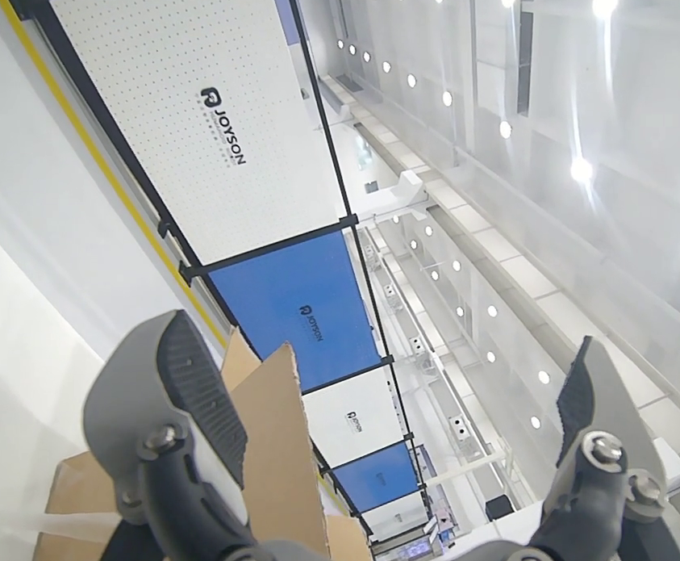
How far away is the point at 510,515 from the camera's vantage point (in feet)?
17.265

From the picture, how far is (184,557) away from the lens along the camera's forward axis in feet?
0.215

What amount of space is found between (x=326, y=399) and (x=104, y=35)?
2.940 meters

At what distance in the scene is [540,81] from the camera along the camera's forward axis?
214.00 inches

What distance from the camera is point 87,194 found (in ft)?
6.052

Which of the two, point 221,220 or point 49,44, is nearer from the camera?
point 49,44

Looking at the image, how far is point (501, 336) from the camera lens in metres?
7.041

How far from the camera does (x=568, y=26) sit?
185.67 inches

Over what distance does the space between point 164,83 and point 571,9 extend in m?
5.033

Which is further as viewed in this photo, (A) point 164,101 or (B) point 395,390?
(B) point 395,390

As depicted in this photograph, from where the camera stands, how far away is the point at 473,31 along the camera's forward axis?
603.1 cm

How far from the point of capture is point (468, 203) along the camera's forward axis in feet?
25.519

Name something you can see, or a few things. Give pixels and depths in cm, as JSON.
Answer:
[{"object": "ceiling", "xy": [673, 135], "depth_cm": 391.8}]

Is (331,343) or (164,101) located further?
(331,343)

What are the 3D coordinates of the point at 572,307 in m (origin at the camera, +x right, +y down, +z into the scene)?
(3.884, 0.426, 6.007)

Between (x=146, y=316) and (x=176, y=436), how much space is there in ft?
6.782

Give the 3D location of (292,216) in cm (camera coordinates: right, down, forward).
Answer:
(-29.5, -40.2, 256.3)

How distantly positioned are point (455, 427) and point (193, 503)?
735.4 cm
